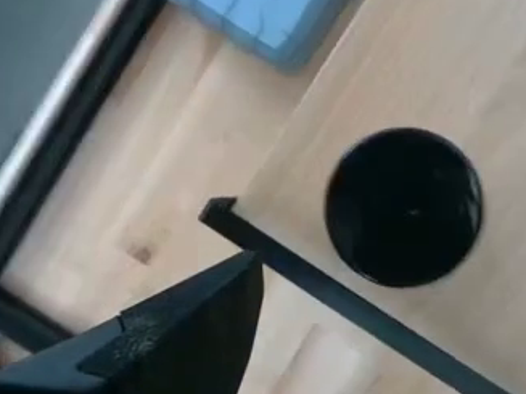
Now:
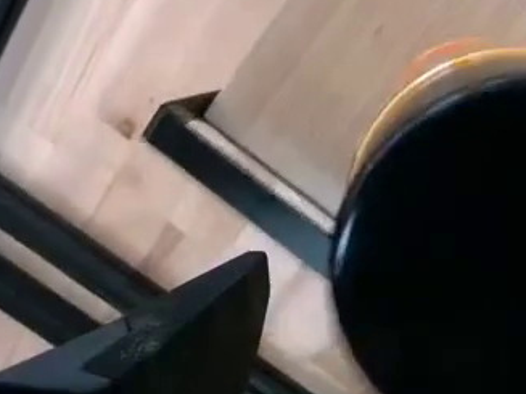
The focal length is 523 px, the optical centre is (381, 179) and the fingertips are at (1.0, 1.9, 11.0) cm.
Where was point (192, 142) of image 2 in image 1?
[230, 223]
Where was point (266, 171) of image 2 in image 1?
[274, 241]
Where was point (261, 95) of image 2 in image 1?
[268, 194]
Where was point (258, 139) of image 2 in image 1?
[265, 223]
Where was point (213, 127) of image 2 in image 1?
[239, 215]
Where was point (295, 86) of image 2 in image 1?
[290, 186]
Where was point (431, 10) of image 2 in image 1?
[378, 123]
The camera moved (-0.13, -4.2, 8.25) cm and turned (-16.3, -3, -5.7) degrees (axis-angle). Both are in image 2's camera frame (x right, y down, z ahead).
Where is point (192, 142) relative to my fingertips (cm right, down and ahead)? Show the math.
Match in image 1: (230, 223)
Lens distortion: small
Without the rotation = (230, 223) rotated by (16.3, 3, 5.7) degrees = (260, 59)
Shift in y = 59 - 142 = -83 px
Pixels from centre = 59 - 179 = -120 px
Depth = (focal length * move down - pixels from centre * move ahead) / shift = (523 * (-4.2) - (-120) * 8.25) / (-83) = (-2196.6 - (-990)) / (-83) = -1206.6 / (-83) = 14.5 cm
Right of the camera = (x - centre x) * depth / focal length = (192 - 381) * 14.5 / 523 = -5.2 cm
Down from the camera = (y - centre y) * depth / focal length = (142 - 179) * 14.5 / 523 = -1.0 cm
Offset = (right, down, depth) - fingertips = (-5.2, -1.0, 14.5) - (1.0, 1.9, 11.0) = (-6.2, -2.9, 3.5) cm
Would the fingertips close on that exact spot? no
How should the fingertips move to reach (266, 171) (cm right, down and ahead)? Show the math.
Match in image 1: (274, 241)
Lens distortion: small
Without the rotation = (274, 241) rotated by (16.3, 3, 5.7) degrees = (303, 82)
Shift in y = 82 - 171 = -89 px
Pixels from centre = 82 - 179 = -97 px
Depth = (focal length * move down - pixels from centre * move ahead) / shift = (523 * (-4.2) - (-97) * 8.25) / (-89) = (-2196.6 - (-800.25)) / (-89) = -1396.35 / (-89) = 15.7 cm
Right of the camera = (x - centre x) * depth / focal length = (266 - 381) * 15.7 / 523 = -3.5 cm
Down from the camera = (y - centre y) * depth / focal length = (171 - 179) * 15.7 / 523 = -0.2 cm
Offset = (right, down, depth) - fingertips = (-3.5, -0.2, 15.7) - (1.0, 1.9, 11.0) = (-4.5, -2.1, 4.7) cm
Would the fingertips close on that exact spot? no
